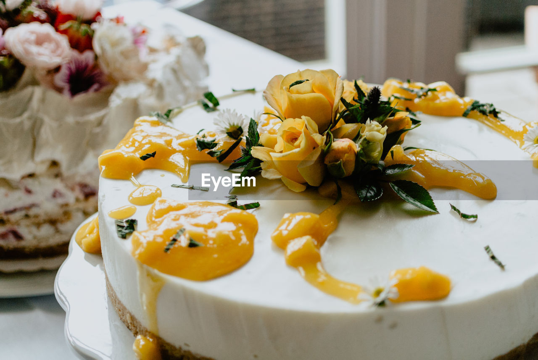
The pink rose at pixel (38, 45) — depth?
527 millimetres
Which object, the yellow curd drizzle at pixel (311, 267) or pixel (474, 156), has more distance to the camera?
pixel (474, 156)
Can you tell how far the yellow rose bud at pixel (306, 95) is from the camera?
415 millimetres
camera to pixel (374, 215) distance pls
412 millimetres
Give me the depth of pixel (456, 229).
401 millimetres
Find the distance between the yellow rose bud at pixel (306, 95) and the pink rose at pixel (38, 45).
217 millimetres
how far the yellow curd drizzle at pixel (311, 267) from pixel (374, 215)
58 millimetres
